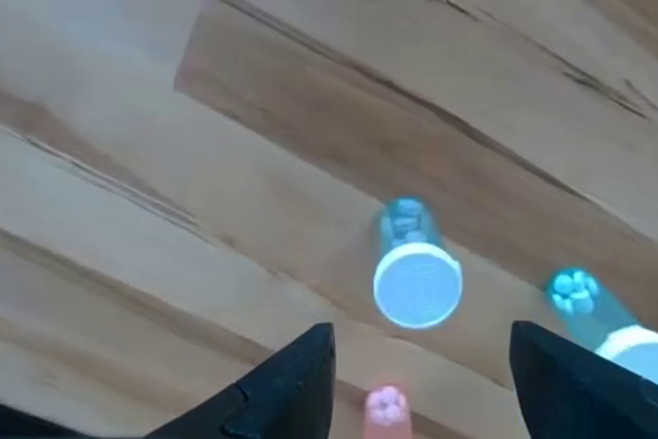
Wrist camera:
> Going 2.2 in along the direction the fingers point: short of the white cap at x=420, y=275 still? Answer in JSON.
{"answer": false}
